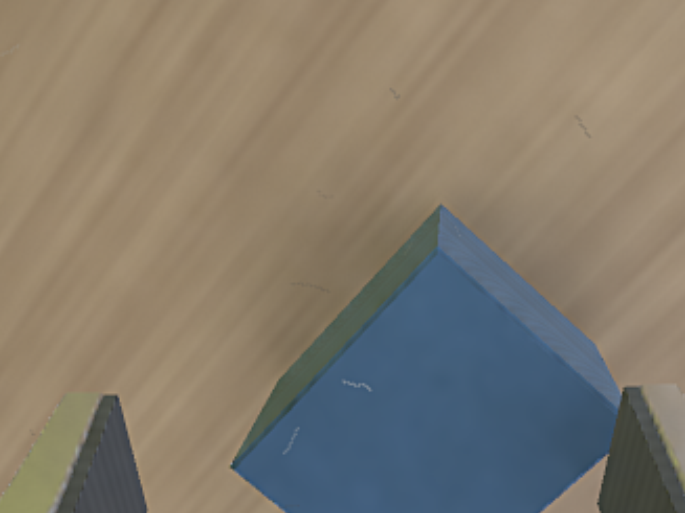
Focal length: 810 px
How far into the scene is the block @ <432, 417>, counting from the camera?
4.4 in

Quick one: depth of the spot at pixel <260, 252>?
5.9 in

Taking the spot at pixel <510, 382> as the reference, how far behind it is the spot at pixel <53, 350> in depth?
2.0 in

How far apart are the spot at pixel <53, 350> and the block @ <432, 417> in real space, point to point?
3.3 in

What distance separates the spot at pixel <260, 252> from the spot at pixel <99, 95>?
1.6 in

